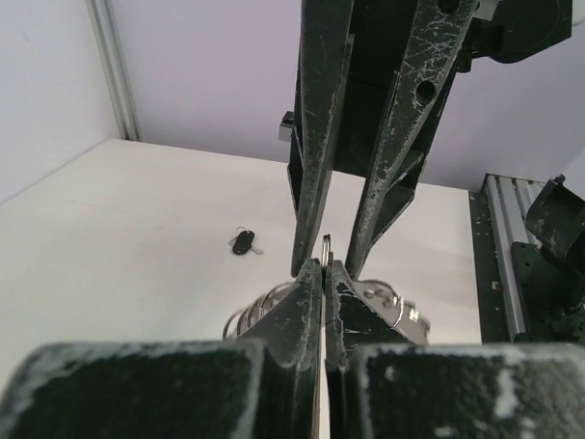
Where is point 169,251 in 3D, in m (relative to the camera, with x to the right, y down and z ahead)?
(-0.162, 0.042, 0.566)

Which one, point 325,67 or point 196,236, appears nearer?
point 325,67

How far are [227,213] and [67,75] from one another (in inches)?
15.18

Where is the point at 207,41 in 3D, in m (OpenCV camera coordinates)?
(-0.149, -0.317, 0.755)

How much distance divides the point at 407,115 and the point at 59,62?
74.5 cm

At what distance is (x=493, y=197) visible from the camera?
664mm

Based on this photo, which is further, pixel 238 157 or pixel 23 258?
pixel 238 157

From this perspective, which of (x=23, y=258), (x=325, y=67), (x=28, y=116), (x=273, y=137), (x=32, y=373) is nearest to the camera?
(x=32, y=373)

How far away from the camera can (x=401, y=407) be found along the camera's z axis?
30 millimetres

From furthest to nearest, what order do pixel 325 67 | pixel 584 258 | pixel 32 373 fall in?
pixel 584 258, pixel 325 67, pixel 32 373

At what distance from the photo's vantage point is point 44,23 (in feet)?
2.250

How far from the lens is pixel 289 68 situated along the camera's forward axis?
29.01 inches

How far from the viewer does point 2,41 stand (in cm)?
62.7

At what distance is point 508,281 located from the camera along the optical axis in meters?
0.496

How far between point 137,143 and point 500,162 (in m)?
0.690

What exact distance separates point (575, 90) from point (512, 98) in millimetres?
95

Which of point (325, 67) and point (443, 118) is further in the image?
point (443, 118)

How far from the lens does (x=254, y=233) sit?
596mm

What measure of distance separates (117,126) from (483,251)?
73.7 centimetres

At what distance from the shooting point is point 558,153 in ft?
2.227

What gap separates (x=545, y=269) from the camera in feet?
1.475

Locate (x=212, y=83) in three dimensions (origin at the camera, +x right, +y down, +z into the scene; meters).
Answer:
(-0.148, -0.255, 0.796)

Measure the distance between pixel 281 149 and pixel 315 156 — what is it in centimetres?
68.4
